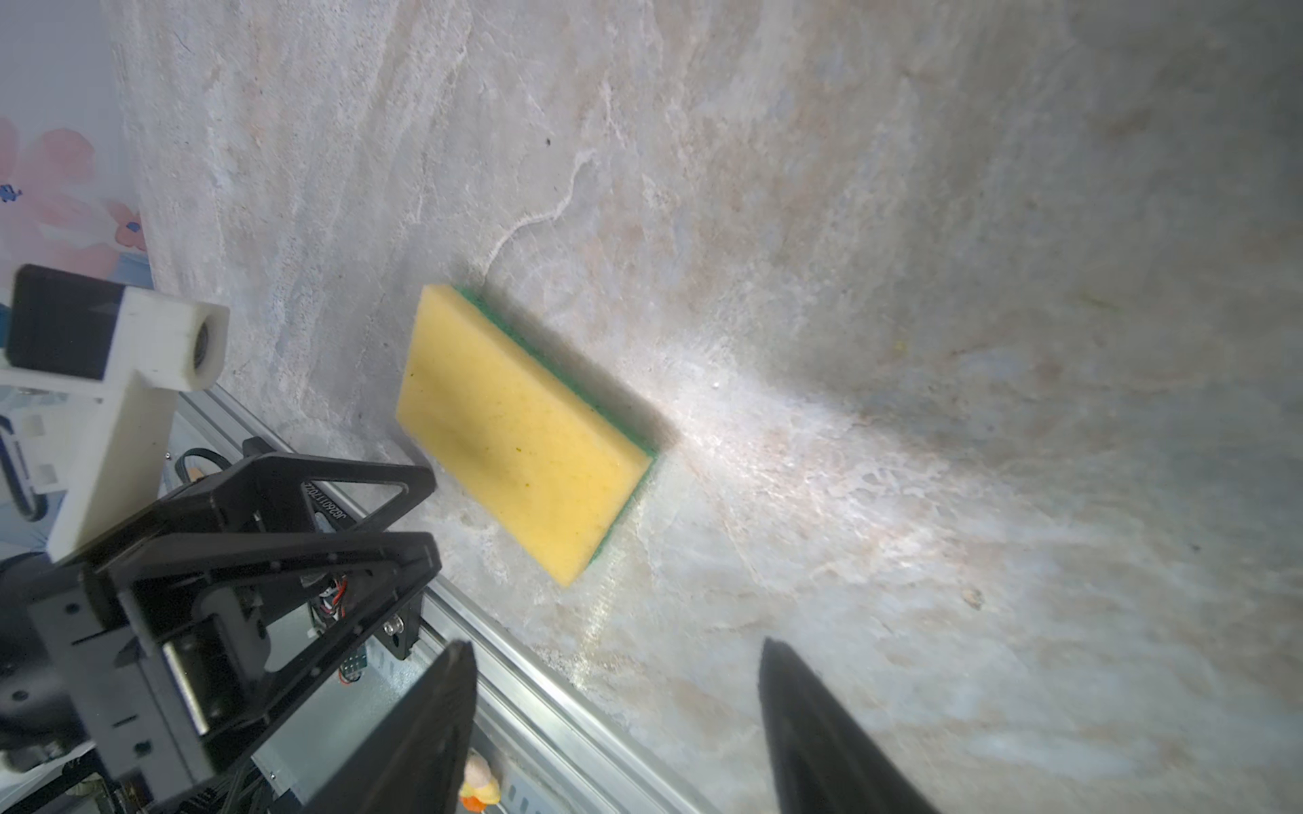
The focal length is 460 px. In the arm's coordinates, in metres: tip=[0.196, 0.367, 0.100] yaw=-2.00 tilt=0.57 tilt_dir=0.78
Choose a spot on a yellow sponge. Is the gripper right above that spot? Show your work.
Yellow sponge: at (531, 450)
Going straight down, the gripper lands at: (734, 496)
Gap right in the picture ≈ -0.076 m
Gap up in the picture ≈ 0.009 m
Picture right, in the arm's axes = (cos(yaw), sin(yaw)) = (cos(-2.00), sin(-2.00)) = (-0.416, -0.909)
Picture up, in the arm's axes = (-sin(yaw), cos(yaw)) = (0.909, -0.416)
Move = gap right × picture right + gap up × picture up = -0.076 × (-0.416, -0.909) + 0.009 × (0.909, -0.416) = (0.040, 0.065) m
New position = tip + move = (0.196, 0.367) + (0.040, 0.065) = (0.236, 0.432) m
Distance to move = √(0.040² + 0.065²) = 0.076 m
Lined up (within 0.02 m)? 0.076 ≥ 0.02, so no
